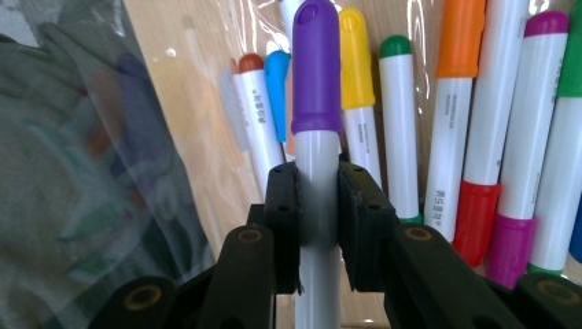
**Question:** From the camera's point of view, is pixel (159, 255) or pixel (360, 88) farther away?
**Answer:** Pixel (159, 255)

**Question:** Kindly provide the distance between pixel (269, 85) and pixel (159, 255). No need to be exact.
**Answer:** Around 158 millimetres

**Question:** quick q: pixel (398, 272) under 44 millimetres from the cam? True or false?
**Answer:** False

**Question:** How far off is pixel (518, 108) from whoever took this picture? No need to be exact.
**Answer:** Around 129 millimetres

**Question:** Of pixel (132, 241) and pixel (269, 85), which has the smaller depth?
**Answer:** Pixel (269, 85)

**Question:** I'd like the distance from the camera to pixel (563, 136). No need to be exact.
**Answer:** Around 125 millimetres

